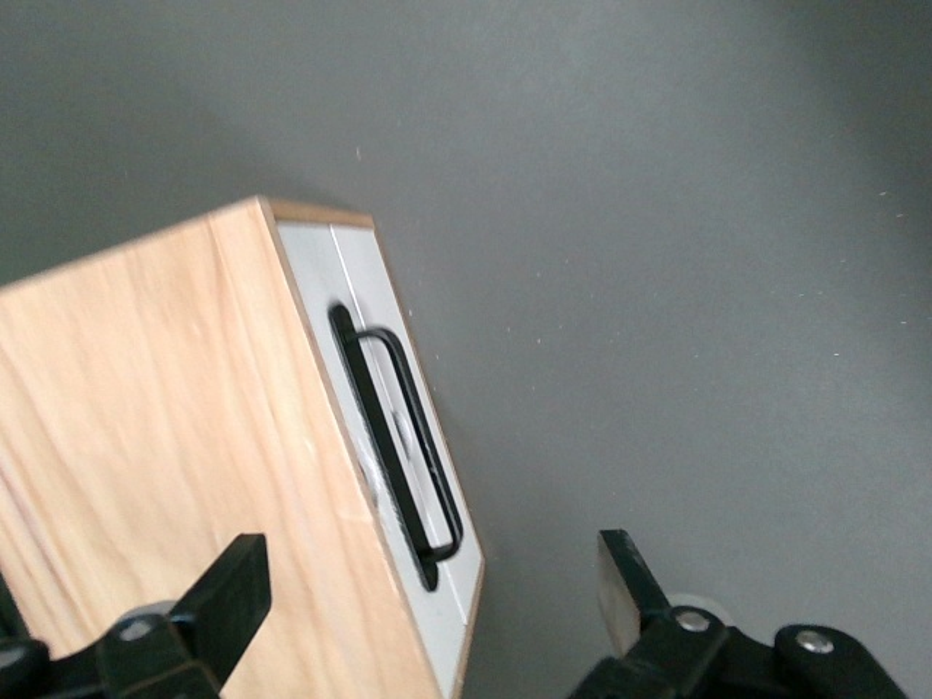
the black handle near x=428, y=554 distance from lens: 39 cm.
TCP lateral offset to the black handle near x=428, y=554: Left: 2 cm.
